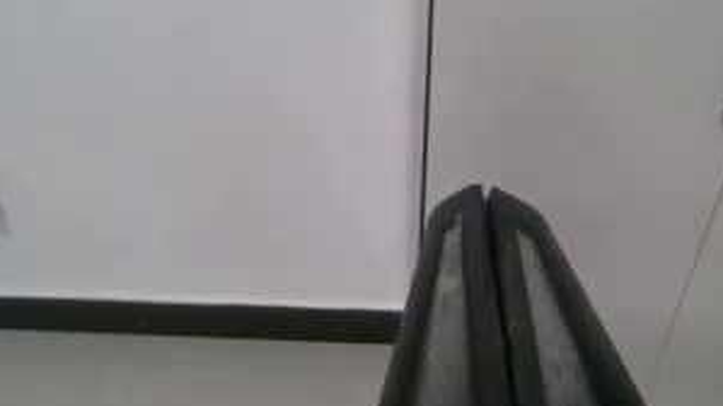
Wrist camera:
> Looking at this photo, is the spot at pixel column 141, row 274 or the spot at pixel column 588, row 158 farther from where the picture was taken?
spot at pixel column 141, row 274
> What's the depth of the spot at pixel column 322, row 279 in this frame (centimeters)? Digits only.
108.1
> what is distance of the spot at pixel column 252, row 155 to the camera
Measure in centimeters. Digits only.
94.4
